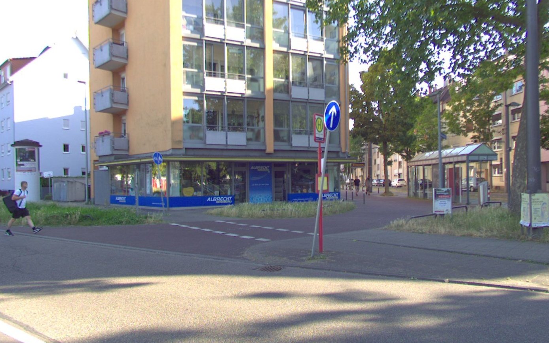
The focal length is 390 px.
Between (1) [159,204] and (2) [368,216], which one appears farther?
(1) [159,204]

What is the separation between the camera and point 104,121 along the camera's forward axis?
2681cm

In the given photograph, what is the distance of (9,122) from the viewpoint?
43992mm

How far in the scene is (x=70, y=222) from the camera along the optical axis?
15.0m

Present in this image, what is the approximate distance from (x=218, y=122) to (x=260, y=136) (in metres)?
2.46

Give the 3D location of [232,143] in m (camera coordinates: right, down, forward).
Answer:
(-2.22, -1.46, 21.10)

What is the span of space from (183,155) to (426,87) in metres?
11.7

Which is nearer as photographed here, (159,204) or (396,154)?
(159,204)

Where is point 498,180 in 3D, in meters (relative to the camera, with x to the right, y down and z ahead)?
(25.04, 1.02, 43.84)

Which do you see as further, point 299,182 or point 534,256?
point 299,182

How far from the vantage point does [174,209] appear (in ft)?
68.2

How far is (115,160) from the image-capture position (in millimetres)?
23787

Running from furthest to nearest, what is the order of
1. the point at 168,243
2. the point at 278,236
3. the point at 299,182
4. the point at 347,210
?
the point at 299,182
the point at 347,210
the point at 278,236
the point at 168,243

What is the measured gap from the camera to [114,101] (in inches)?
934

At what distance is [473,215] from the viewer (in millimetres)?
14065

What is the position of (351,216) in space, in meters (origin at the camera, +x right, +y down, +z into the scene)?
(3.44, 1.95, 17.62)

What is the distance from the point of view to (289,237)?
11.7m

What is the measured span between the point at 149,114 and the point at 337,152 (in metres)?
11.2

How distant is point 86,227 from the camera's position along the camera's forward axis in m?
14.5

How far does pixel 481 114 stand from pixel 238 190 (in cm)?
2823

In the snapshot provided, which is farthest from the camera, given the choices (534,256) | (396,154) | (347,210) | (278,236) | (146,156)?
(396,154)

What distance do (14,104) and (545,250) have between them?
160 ft

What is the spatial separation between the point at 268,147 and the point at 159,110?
6302 mm
